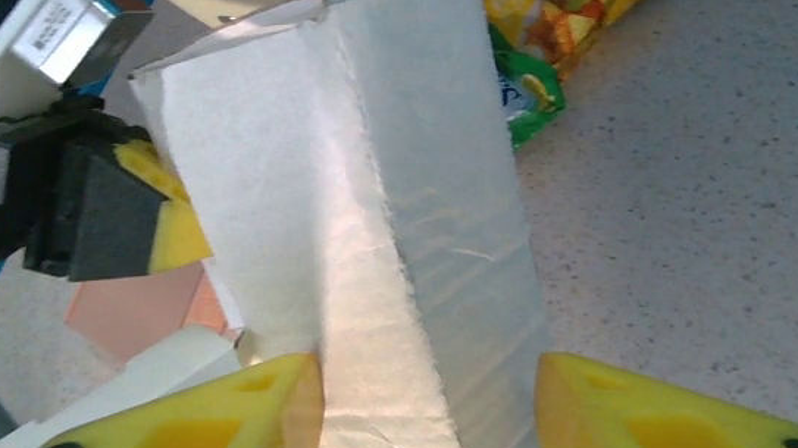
Should a rope on the green packet located at (531, 93) be pulled leftwards to centre it in the frame? Return JSON. -> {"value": "yes"}
If the gripper slid straight sideways into the green packet located at (531, 93), which side of the green packet located at (531, 93), as the camera sees it, would not take the hit, right or left? Return JSON. -> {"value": "right"}
